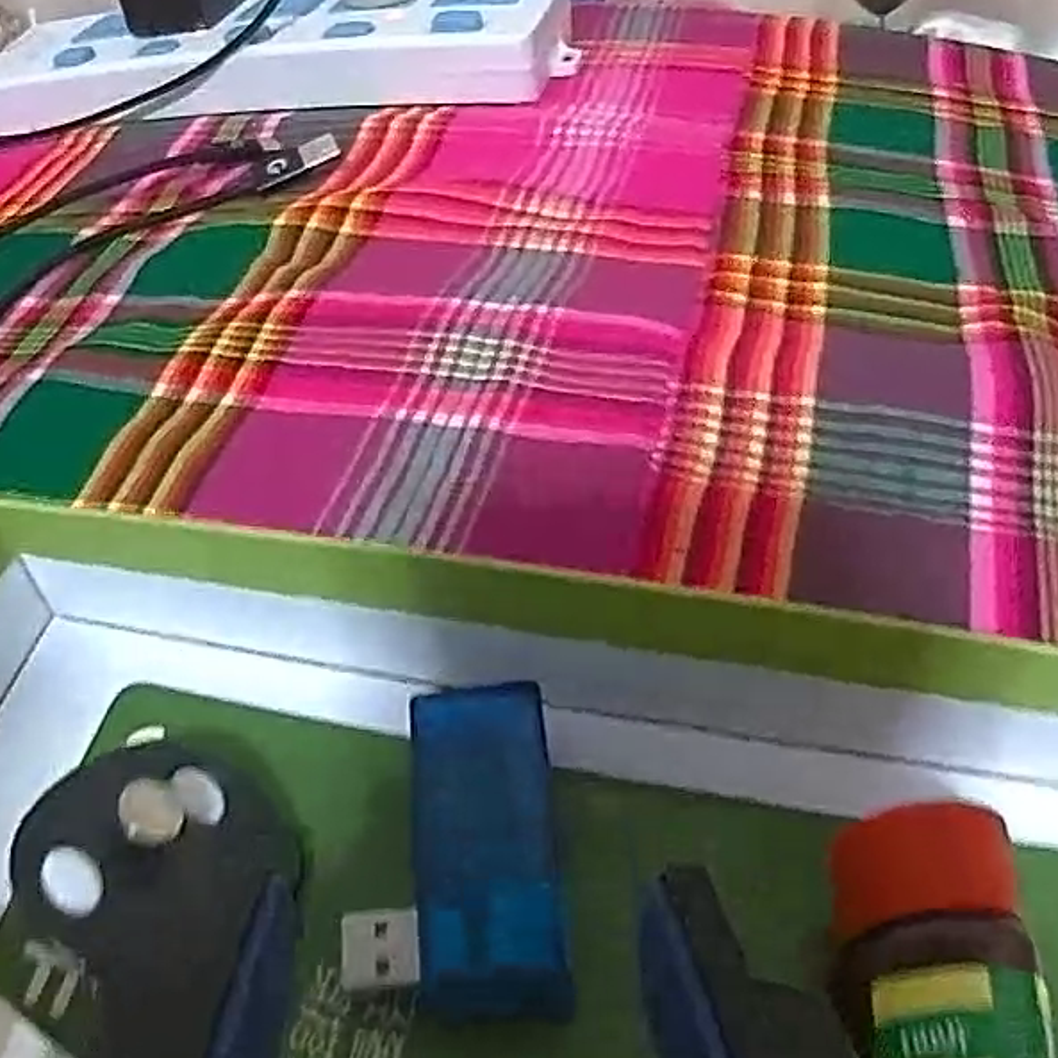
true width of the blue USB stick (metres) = 0.022
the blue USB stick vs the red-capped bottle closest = red-capped bottle
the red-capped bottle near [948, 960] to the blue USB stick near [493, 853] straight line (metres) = 0.067
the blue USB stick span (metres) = 0.053
